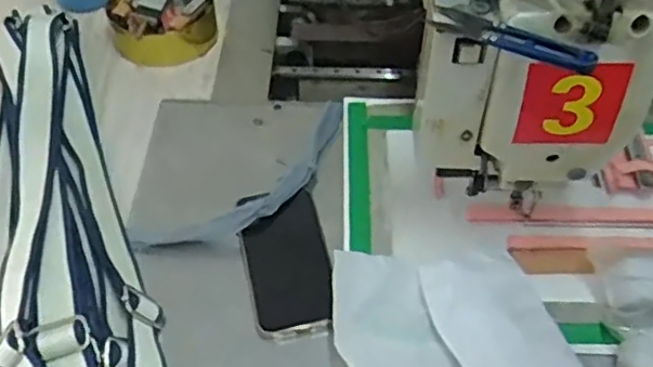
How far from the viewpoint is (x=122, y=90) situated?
74.8cm

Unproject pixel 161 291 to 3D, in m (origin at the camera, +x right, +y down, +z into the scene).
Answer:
(-0.140, 0.092, 0.581)

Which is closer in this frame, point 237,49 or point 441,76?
point 441,76

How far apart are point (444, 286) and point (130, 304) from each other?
252 mm

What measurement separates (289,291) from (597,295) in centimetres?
26.4

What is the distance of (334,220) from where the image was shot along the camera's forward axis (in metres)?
0.629

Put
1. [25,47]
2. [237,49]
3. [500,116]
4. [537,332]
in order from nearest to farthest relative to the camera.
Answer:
[500,116]
[537,332]
[25,47]
[237,49]

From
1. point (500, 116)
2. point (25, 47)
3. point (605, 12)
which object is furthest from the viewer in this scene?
point (25, 47)

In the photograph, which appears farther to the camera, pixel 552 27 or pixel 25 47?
pixel 25 47

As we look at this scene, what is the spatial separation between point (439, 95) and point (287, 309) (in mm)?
214

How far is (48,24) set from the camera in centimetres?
71.7

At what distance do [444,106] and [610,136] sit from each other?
0.394 ft

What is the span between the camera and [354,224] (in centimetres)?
63.0

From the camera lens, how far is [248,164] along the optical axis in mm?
684

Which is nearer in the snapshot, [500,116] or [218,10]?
[500,116]

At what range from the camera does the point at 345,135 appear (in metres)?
0.693

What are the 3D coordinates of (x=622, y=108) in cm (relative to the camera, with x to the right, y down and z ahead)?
(20.2, -5.1, 46.1)

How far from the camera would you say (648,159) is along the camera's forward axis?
2.163 feet

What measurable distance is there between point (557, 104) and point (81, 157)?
43.5 centimetres

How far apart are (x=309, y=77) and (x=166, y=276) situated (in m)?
0.312

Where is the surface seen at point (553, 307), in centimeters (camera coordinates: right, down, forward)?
(19.3, 10.6, 56.7)

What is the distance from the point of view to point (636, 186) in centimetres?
65.2

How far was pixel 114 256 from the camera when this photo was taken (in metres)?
0.585
